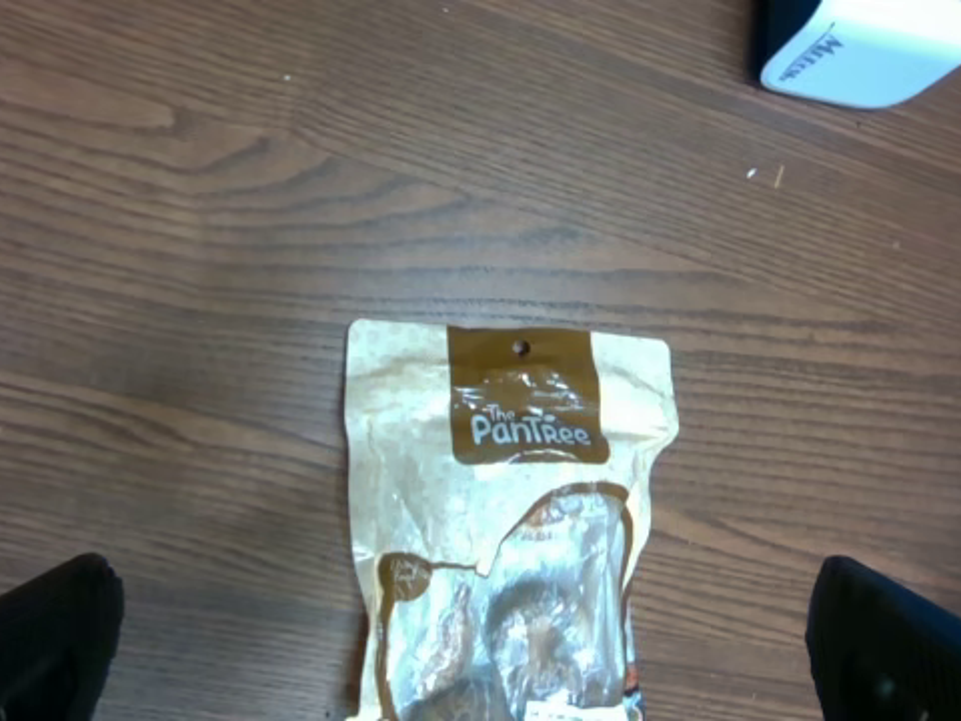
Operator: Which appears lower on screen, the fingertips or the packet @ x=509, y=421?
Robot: The fingertips.
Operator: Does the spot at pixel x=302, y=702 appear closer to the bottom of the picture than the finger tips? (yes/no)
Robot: Yes.
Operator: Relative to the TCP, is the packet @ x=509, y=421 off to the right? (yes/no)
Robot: Yes.
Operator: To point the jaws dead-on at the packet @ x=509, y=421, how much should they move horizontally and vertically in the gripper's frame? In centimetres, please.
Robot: right 2.4, down 8.2
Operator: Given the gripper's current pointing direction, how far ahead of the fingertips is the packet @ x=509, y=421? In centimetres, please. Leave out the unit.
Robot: 18.3
